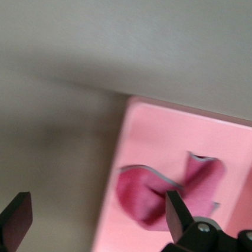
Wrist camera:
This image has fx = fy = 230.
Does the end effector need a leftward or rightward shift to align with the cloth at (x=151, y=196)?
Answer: Right
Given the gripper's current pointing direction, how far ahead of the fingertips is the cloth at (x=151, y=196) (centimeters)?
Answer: Around 17.2 cm
